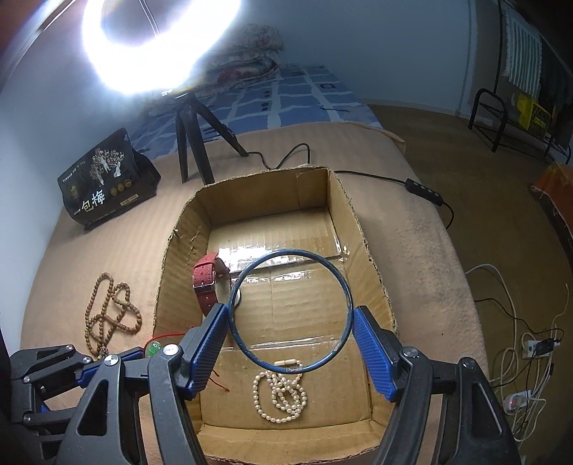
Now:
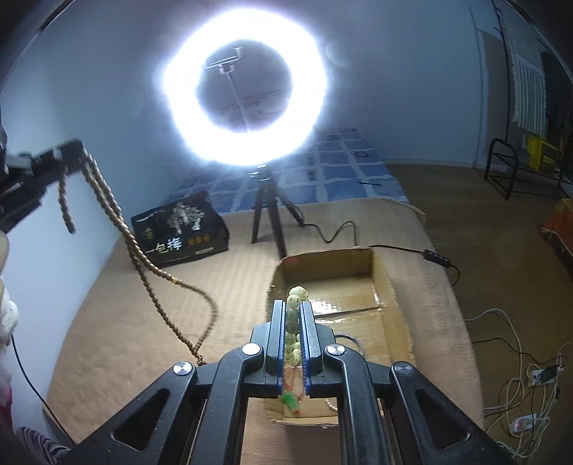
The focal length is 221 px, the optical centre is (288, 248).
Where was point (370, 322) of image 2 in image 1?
[324, 281]
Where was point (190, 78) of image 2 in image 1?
out of view
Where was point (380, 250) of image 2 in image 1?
[342, 175]
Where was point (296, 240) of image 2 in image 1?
[232, 171]
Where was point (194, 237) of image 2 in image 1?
[116, 185]
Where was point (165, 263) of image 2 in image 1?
[94, 223]
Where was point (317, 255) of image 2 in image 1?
[245, 181]
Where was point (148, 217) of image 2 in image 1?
[72, 173]
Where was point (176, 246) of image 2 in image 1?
[100, 200]
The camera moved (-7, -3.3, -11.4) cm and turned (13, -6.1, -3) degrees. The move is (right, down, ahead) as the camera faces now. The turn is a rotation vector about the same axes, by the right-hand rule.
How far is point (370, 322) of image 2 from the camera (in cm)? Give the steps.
In image 1: (324, 281)
Lens distortion: too large to triangulate
Depth ≈ 31.4 cm
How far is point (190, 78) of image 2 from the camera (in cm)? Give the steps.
In image 1: out of view, so can't triangulate
Depth ≈ 26.0 cm
